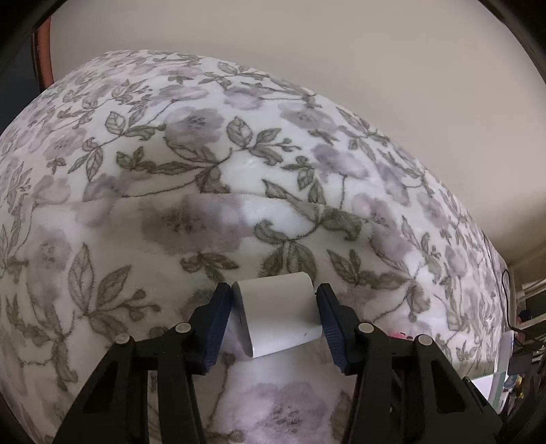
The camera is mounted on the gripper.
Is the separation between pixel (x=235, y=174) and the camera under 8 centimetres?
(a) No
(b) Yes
a
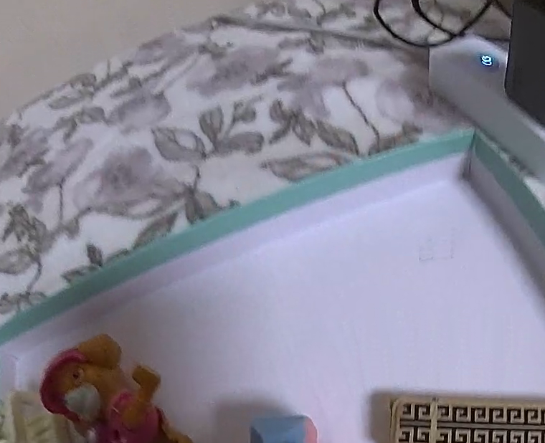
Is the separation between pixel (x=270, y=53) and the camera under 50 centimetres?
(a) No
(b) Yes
b
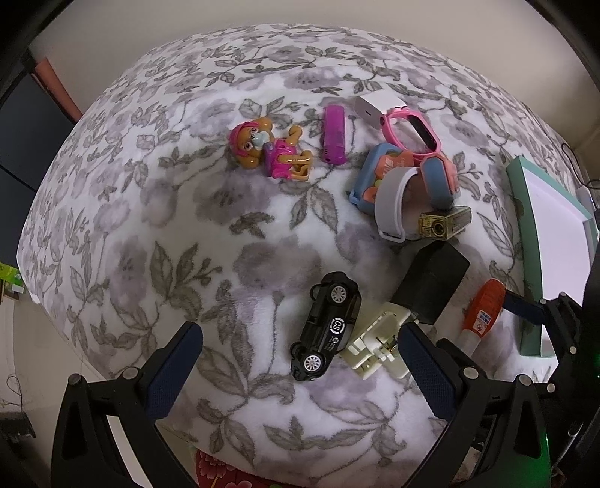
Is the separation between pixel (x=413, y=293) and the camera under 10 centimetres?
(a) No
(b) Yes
a
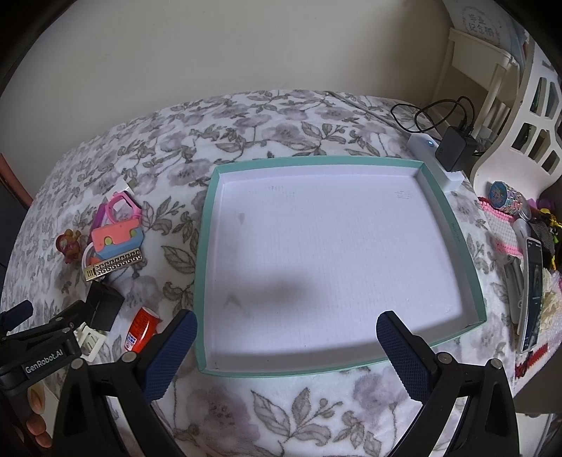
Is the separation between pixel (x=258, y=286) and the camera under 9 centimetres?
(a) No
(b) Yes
a
